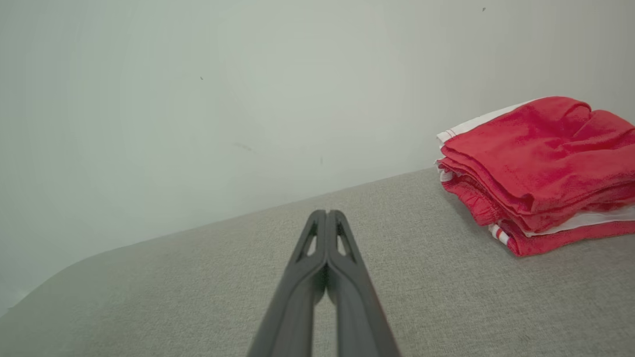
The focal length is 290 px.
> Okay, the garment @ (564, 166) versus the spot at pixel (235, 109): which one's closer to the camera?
garment @ (564, 166)
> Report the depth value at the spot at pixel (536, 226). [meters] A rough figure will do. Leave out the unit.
0.21
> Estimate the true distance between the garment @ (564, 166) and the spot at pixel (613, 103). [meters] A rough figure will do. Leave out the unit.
0.54
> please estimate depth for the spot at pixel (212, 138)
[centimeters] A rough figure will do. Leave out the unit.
67
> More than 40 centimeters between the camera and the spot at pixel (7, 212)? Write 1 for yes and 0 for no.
1
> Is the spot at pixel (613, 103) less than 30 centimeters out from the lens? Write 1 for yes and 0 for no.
0
